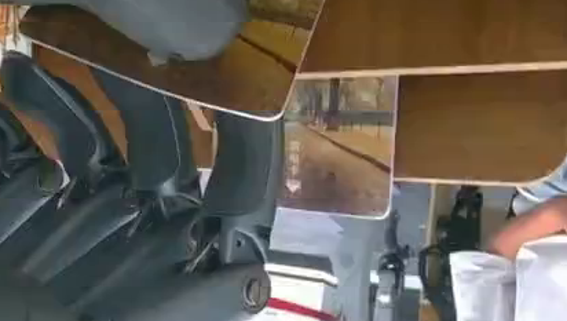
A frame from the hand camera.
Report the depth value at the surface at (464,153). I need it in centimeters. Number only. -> 17.5
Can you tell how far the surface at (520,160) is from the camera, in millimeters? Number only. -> 169
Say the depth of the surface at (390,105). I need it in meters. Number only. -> 0.172
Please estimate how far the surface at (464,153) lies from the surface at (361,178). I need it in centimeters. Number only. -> 3.0
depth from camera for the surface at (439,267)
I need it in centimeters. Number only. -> 212.8
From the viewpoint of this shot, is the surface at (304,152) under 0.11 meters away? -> No
